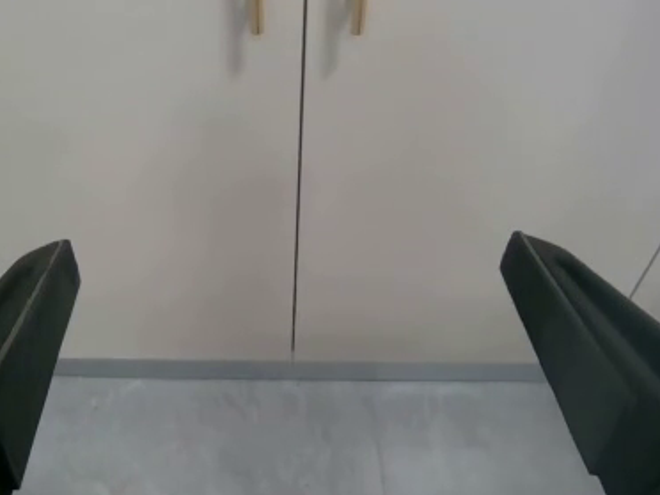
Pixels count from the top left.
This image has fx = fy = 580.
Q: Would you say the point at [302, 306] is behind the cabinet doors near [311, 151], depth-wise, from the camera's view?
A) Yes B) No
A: A
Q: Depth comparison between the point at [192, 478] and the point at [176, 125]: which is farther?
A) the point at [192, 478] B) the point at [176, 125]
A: A
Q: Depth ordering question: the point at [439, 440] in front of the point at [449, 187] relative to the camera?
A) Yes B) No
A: B
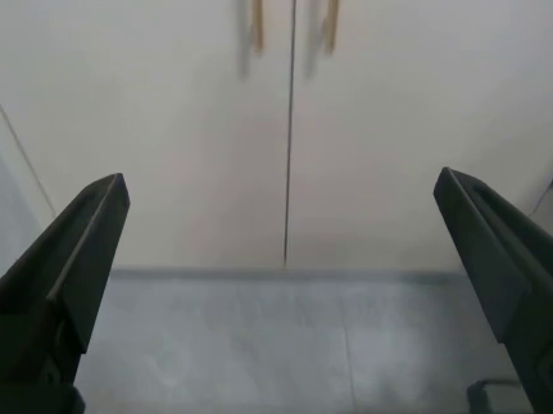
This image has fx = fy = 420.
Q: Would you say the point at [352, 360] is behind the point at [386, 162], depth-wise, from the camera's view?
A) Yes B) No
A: A
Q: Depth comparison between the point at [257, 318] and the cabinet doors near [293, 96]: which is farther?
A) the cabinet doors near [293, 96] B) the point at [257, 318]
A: B
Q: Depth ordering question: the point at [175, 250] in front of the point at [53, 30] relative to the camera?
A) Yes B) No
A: B
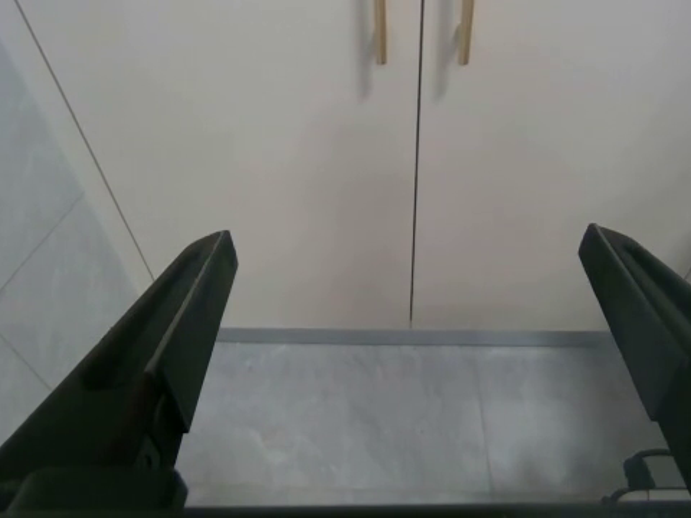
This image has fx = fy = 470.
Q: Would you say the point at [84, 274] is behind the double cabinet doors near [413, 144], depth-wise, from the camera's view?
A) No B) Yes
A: B
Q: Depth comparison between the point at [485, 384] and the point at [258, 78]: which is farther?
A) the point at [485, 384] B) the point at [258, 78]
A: A
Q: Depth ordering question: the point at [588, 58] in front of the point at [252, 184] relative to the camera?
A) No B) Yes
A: B
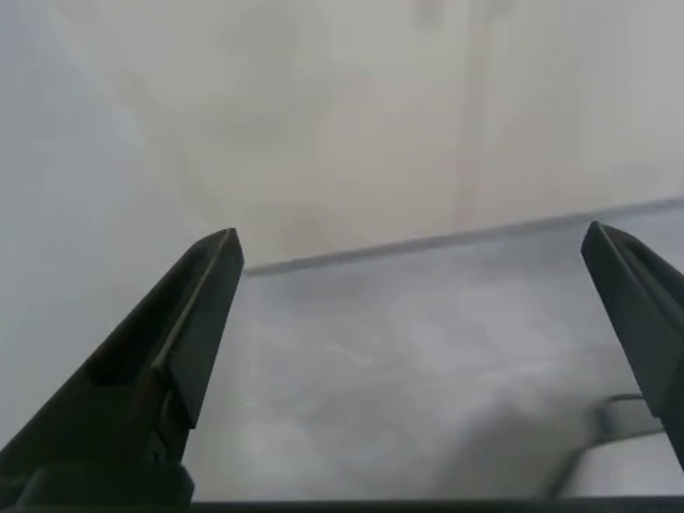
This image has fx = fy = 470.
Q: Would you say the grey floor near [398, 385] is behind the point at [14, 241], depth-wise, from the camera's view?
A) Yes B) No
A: A
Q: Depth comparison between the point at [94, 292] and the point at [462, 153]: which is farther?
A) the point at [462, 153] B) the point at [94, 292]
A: A
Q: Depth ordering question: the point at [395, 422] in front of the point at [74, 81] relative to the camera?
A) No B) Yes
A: A
